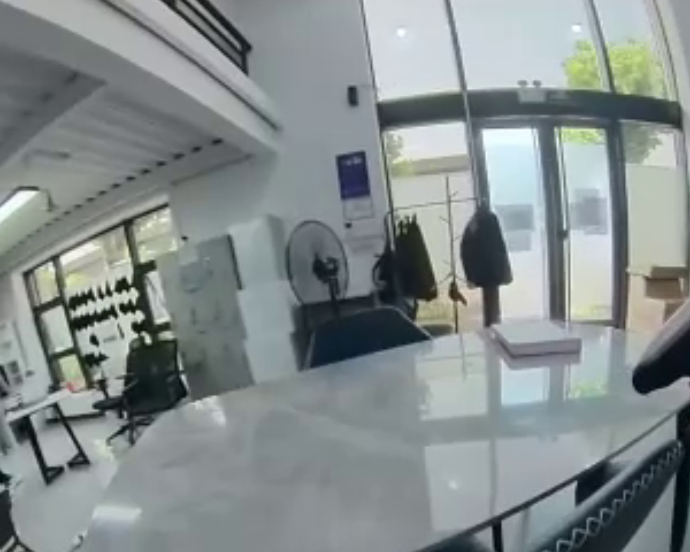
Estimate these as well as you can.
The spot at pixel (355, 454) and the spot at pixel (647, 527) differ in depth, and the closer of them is the spot at pixel (355, 454).
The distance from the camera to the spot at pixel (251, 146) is 3.69 m.
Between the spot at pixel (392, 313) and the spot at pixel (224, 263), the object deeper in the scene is the spot at pixel (224, 263).
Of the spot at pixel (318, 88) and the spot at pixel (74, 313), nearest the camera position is the spot at pixel (318, 88).
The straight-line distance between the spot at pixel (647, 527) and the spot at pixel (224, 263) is 3.92 m.
